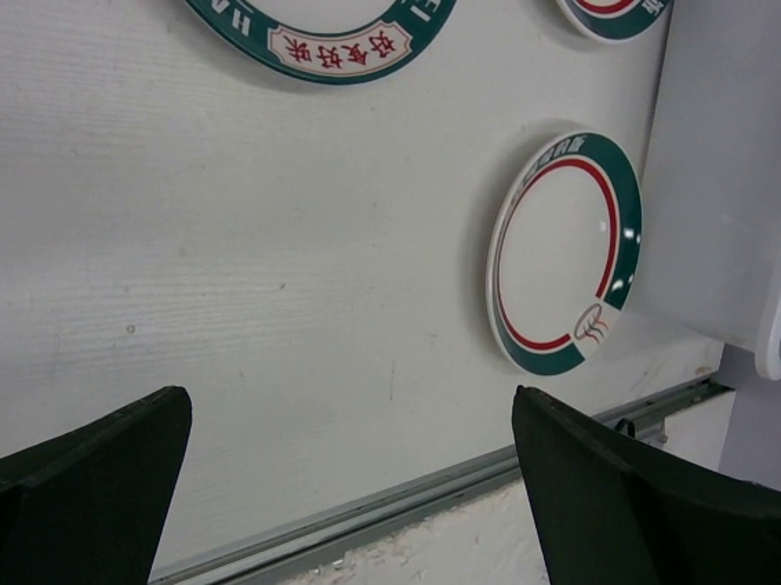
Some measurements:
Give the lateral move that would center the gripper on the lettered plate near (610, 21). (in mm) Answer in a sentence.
The TCP must translate sideways to align with the lettered plate near (610, 21), by 186 millimetres right.
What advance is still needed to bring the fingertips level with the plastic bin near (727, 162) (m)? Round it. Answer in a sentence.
Depth-wise, along the approach, the plastic bin near (727, 162) lies in front of the fingers by 0.29 metres.
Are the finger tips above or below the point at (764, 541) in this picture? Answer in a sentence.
The finger tips appear above the point at (764, 541) in the picture.
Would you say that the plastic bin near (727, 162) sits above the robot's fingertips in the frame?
Yes.
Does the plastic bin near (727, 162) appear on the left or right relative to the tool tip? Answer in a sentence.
The lateral correction needed for the plastic bin near (727, 162) is to the right.
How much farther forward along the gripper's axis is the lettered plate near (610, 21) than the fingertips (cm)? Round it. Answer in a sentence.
The approach depth from the fingertips to the lettered plate near (610, 21) is about 35 centimetres.
